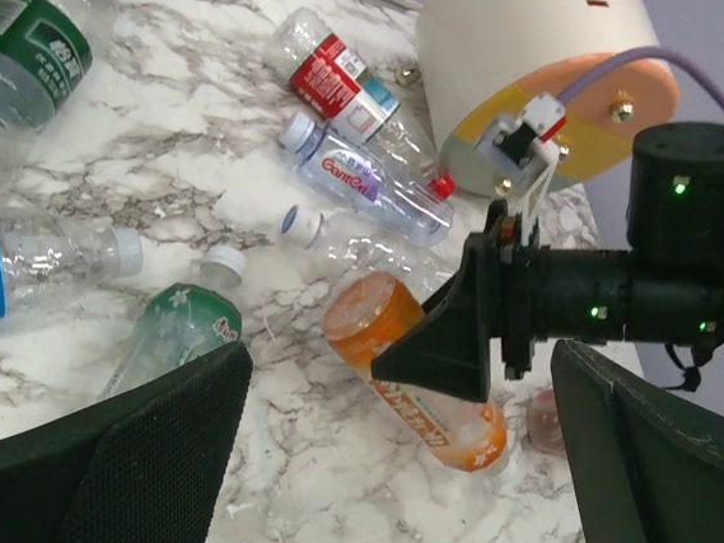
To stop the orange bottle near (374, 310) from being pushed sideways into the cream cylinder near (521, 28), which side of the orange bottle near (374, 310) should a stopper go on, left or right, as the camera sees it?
Right
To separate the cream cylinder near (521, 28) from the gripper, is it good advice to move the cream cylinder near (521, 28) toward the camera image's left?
No
